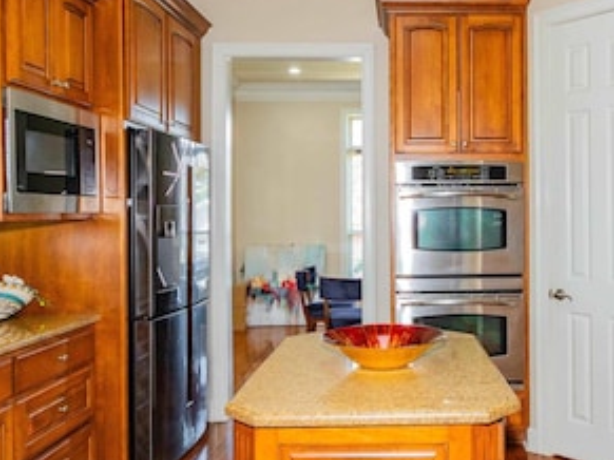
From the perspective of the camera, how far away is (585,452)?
3.50 m

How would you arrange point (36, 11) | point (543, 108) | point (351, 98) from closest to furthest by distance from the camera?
point (36, 11)
point (543, 108)
point (351, 98)

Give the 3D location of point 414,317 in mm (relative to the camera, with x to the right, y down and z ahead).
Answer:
(623, 500, 3945)

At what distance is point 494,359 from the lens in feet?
12.6

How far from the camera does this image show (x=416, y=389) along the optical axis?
180cm

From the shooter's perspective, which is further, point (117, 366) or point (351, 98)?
point (351, 98)

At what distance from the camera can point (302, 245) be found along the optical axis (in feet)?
27.6

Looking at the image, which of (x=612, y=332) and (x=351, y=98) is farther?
(x=351, y=98)

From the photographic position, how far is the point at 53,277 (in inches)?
145

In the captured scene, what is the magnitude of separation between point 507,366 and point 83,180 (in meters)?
2.39

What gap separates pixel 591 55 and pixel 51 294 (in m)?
2.96

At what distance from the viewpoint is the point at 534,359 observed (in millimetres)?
3781

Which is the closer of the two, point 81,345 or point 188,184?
point 81,345

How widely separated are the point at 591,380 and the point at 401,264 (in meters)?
1.22

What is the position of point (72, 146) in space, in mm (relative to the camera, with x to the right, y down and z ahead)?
(-999, -372, 3346)

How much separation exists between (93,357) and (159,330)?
14.1 inches

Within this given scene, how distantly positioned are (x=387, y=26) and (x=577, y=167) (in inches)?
58.1

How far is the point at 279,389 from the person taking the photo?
1877mm

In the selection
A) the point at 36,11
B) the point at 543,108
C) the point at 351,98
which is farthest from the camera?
the point at 351,98

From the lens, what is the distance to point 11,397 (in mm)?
2878

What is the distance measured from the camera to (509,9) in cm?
382

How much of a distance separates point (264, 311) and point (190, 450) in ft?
13.5

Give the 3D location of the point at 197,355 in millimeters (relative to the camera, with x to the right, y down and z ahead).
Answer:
(-610, 736, 4331)
